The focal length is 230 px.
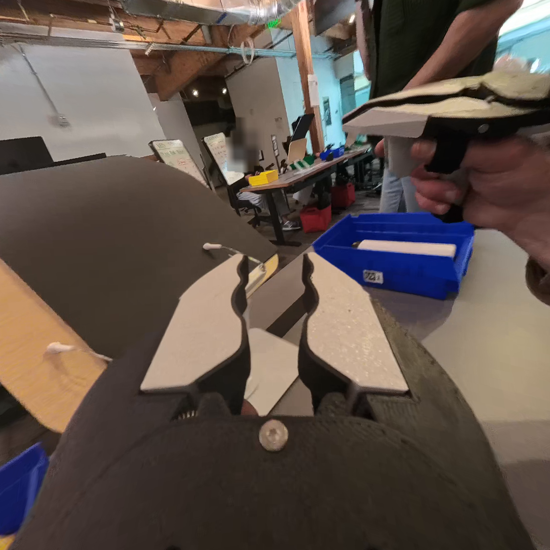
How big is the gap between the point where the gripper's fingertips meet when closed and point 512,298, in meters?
0.487

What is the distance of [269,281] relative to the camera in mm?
668

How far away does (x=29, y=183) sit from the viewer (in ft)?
1.135

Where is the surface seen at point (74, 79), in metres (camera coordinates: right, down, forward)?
(-2.776, -2.713, 3.202)

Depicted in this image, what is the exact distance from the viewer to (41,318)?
0.222 m

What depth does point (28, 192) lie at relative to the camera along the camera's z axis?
0.321m

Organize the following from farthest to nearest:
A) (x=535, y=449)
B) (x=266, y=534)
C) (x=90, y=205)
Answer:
1. (x=90, y=205)
2. (x=535, y=449)
3. (x=266, y=534)

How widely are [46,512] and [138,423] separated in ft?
0.058

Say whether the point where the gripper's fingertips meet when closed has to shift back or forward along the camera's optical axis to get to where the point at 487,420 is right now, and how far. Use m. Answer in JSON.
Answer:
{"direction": "forward", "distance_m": 0.122}

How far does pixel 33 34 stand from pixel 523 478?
15.826ft

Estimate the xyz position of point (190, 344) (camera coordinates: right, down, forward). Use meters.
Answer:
(-0.027, 0.022, 0.073)

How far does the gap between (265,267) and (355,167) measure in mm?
4267

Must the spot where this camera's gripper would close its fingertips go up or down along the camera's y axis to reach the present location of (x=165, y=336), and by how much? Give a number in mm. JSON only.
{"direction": "down", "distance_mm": 31}

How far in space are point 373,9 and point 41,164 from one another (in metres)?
1.593

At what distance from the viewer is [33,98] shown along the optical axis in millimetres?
2955

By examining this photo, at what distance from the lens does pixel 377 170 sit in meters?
4.482

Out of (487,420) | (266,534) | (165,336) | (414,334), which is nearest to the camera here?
(266,534)

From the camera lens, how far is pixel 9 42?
2730 mm

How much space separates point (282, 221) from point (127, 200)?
2.929 meters

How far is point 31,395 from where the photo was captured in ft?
0.633

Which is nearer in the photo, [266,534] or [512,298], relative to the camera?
[266,534]

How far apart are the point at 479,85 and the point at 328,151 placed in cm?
337.0

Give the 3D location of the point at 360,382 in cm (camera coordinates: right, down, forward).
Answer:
(2.3, 2.9, 6.3)

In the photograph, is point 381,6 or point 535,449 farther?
point 381,6

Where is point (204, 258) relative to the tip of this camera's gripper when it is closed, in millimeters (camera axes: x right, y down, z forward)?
(-103, -14, 192)

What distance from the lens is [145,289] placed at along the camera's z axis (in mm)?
274

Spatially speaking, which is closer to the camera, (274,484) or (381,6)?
(274,484)
